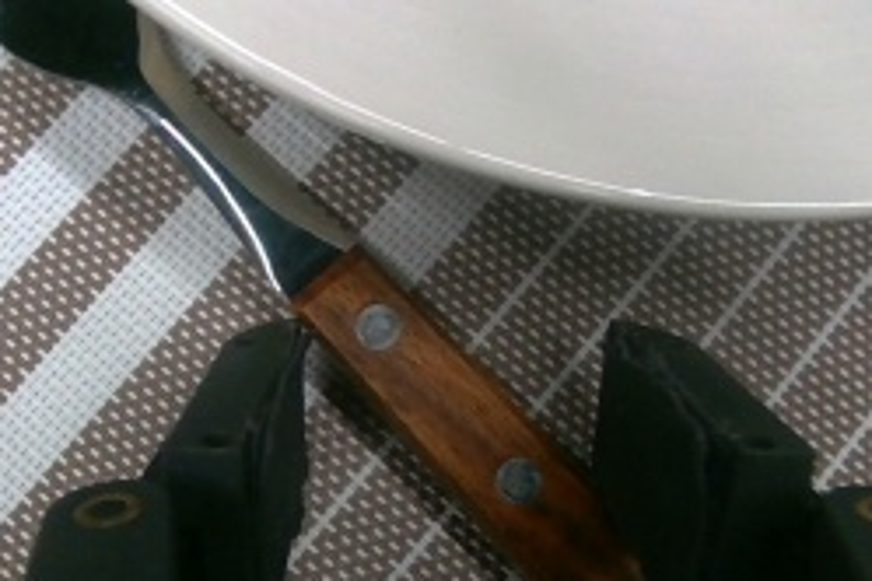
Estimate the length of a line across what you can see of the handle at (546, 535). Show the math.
Real size ≈ 1.3 cm
Endpoints: (514, 565), (592, 495)
Size in pixels = √((592 - 514)² + (565 - 495)²) = 105 px
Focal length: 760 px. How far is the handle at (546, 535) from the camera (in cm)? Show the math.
Depth = focal length · real size / size in pixels = 760 · 1.3 / 105 = 9.4 cm
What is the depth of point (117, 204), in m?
0.112
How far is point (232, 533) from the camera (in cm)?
7.0
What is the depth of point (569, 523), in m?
0.091
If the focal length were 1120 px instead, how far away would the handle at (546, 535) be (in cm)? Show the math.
Depth = focal length · real size / size in pixels = 1120 · 1.3 / 105 = 13.9 cm
